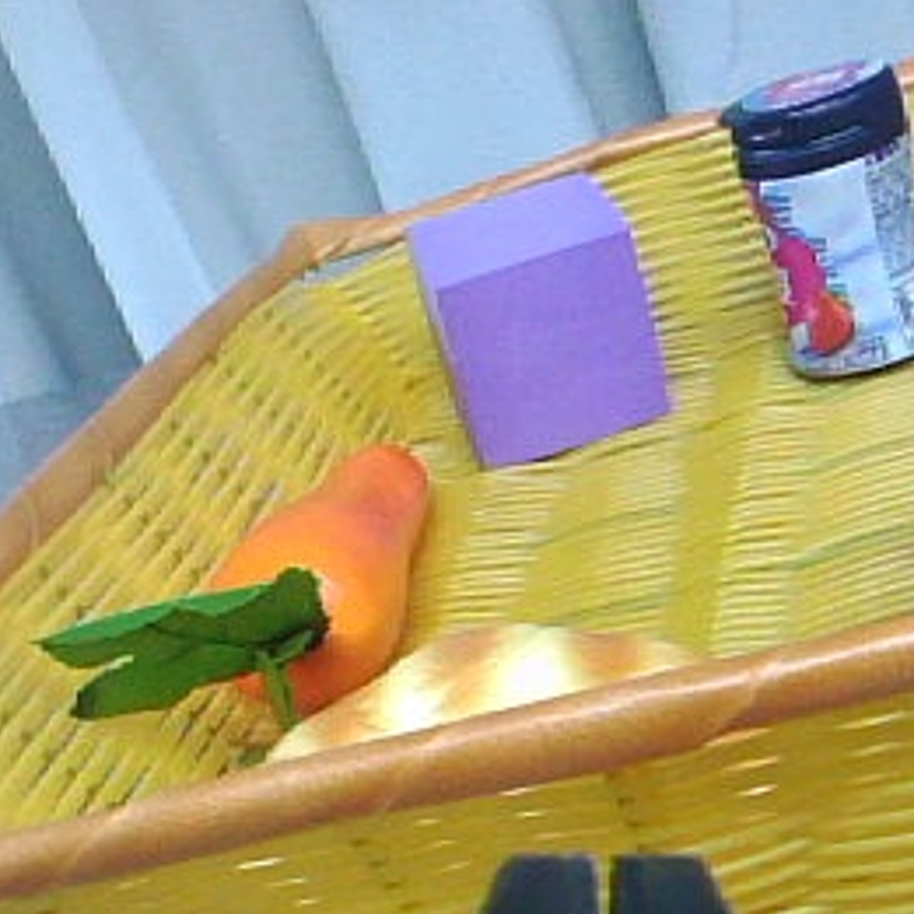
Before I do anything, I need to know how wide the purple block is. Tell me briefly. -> Just about 5.7 centimetres.
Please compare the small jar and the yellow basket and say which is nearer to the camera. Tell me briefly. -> The yellow basket is closer to the camera.
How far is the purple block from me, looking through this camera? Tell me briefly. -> 47.0 centimetres from the camera.
